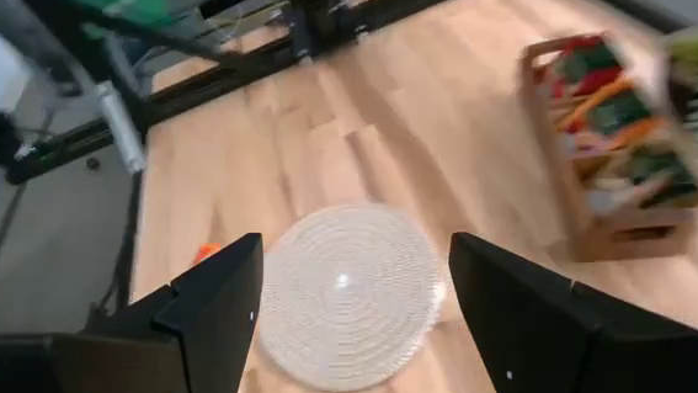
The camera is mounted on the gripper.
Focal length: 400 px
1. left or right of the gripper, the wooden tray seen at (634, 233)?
Should be right.
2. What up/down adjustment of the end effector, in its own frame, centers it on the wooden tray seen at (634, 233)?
Go 4.0 in down.
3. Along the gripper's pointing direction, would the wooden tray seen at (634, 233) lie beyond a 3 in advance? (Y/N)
Y
